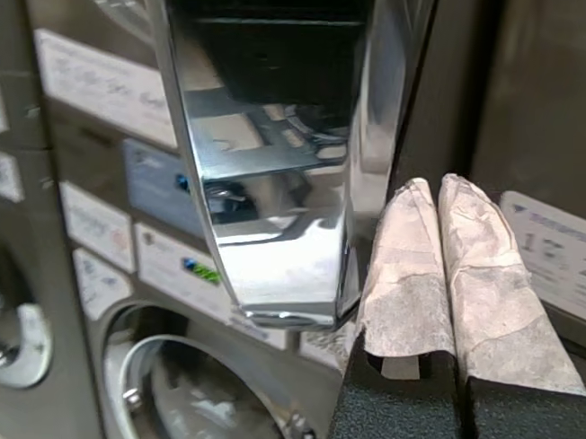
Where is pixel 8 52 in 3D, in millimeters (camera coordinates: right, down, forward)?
(-431, -258, 984)

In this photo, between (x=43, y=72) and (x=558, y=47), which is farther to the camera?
(x=43, y=72)

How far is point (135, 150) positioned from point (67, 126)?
0.148m

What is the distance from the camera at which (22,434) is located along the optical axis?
5.291ft

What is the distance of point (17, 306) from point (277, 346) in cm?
74.3

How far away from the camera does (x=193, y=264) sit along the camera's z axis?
858mm

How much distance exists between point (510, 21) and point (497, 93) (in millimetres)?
61

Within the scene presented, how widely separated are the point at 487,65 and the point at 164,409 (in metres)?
0.882

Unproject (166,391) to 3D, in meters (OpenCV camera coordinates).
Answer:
(-0.222, 0.311, 1.109)

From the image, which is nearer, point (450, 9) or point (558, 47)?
point (558, 47)

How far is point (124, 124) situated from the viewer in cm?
82.3

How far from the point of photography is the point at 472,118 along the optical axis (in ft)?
1.850

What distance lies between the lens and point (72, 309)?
125.0 centimetres

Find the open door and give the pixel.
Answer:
(260, 165)

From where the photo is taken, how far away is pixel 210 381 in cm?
100.3

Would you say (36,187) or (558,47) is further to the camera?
(36,187)

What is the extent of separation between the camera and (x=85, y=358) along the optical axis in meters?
1.321

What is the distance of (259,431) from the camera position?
971 millimetres
